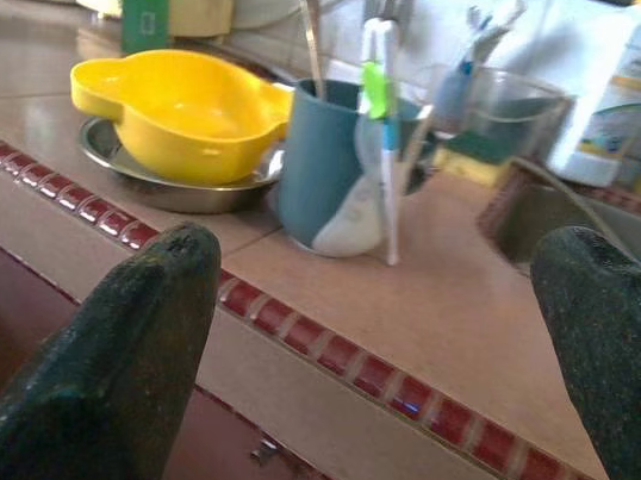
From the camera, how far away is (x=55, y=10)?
0.806m

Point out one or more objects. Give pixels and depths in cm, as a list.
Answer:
- green-headed toothbrush (374,123): 24.0 cm

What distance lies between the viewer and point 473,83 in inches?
24.34

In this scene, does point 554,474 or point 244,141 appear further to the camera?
point 244,141

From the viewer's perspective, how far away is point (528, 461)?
0.203 meters

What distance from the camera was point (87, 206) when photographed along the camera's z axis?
0.304 m

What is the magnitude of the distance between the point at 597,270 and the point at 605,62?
568 mm

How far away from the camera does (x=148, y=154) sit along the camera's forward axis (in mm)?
288

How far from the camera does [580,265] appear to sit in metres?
0.081

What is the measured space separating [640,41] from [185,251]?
599 mm

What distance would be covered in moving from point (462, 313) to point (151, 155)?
208 millimetres

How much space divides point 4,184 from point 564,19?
65.4cm

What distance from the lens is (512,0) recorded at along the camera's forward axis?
0.561 m

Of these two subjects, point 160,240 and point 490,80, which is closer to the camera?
point 160,240

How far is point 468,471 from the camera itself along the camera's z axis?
0.204 m

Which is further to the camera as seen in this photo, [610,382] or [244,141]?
[244,141]

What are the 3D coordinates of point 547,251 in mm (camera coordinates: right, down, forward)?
(45, 2, 93)

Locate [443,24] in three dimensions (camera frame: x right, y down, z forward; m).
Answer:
(0.181, -0.316, 0.685)
